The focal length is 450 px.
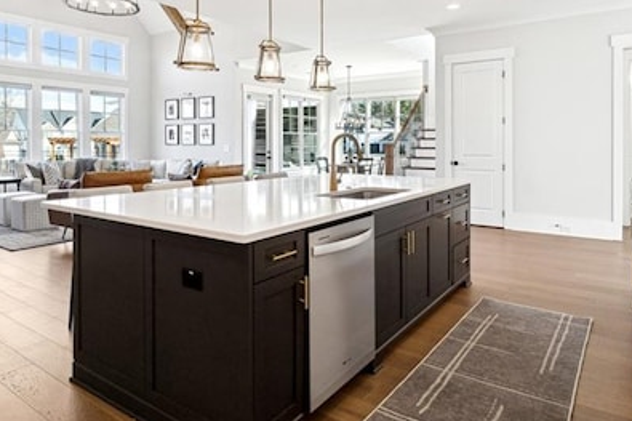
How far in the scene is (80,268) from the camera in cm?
225

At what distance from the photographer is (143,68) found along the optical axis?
9953mm

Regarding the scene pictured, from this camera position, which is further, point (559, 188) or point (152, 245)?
point (559, 188)

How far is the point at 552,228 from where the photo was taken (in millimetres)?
5723

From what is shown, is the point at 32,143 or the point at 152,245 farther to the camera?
the point at 32,143

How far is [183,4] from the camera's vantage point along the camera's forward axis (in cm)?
500

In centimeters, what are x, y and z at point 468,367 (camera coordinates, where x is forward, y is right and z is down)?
(248, 80, 81)

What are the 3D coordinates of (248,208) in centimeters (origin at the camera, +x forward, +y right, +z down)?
(212, -31, -2)

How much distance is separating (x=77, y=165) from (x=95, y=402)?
7169 mm

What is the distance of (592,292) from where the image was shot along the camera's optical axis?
3609 millimetres

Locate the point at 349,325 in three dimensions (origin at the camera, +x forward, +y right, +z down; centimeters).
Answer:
(218, 16, 52)

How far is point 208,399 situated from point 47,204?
1.51 m

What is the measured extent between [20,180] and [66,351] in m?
5.93

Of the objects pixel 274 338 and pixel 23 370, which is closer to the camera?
pixel 274 338

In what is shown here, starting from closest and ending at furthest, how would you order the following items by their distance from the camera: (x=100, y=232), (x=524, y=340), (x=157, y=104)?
(x=100, y=232), (x=524, y=340), (x=157, y=104)

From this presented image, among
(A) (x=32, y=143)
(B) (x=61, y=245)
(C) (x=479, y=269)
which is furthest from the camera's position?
(A) (x=32, y=143)

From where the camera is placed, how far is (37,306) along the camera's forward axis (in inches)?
134

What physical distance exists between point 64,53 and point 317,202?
865 centimetres

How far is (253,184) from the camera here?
3.20 meters

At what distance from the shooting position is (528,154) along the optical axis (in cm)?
577

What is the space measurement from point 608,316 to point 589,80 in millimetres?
3363

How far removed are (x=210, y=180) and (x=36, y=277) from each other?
70.8 inches

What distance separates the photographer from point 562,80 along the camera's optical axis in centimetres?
543
